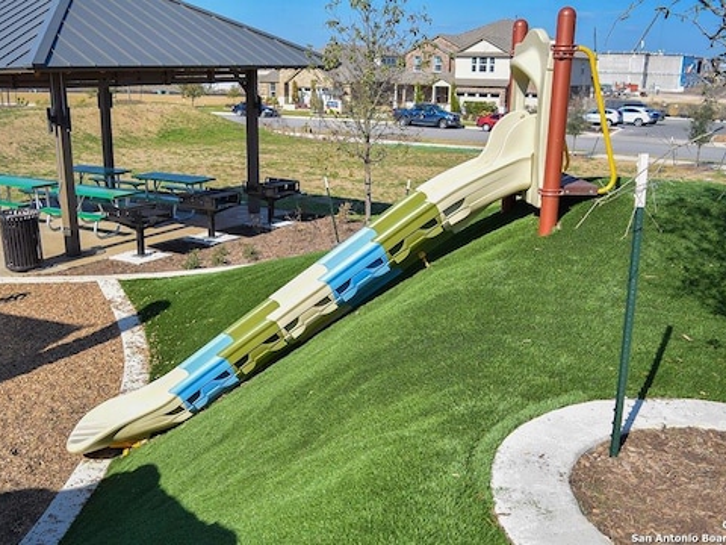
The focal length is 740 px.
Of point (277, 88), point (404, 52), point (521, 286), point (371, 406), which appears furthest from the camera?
point (277, 88)

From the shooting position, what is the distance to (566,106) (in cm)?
757

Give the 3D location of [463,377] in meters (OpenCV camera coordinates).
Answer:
(0.75, 0.78, 5.57)

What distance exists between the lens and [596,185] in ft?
27.8

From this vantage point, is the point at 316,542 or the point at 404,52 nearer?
the point at 316,542

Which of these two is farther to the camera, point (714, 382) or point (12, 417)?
point (12, 417)

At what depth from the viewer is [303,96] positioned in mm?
73729

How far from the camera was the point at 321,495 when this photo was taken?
4.40m

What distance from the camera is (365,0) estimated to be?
13066mm

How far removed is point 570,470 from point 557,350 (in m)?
1.67

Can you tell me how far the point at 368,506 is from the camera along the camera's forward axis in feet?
13.6

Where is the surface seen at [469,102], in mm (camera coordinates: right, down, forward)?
(8014, -12834, 56515)

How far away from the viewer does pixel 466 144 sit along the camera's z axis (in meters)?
36.8

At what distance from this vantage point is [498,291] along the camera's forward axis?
7.13 meters

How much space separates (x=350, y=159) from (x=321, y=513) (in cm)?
2596

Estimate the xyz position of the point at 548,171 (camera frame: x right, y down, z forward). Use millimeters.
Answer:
(1923, -1047, 7839)

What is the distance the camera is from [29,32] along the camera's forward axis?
497 inches

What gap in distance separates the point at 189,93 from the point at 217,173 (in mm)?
40592

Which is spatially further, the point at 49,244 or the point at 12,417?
the point at 49,244

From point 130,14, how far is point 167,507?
39.6 ft

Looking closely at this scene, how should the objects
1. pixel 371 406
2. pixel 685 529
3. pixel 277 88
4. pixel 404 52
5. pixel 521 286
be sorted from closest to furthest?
pixel 685 529 < pixel 371 406 < pixel 521 286 < pixel 404 52 < pixel 277 88

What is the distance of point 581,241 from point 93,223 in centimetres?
1152

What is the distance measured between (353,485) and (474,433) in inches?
34.9
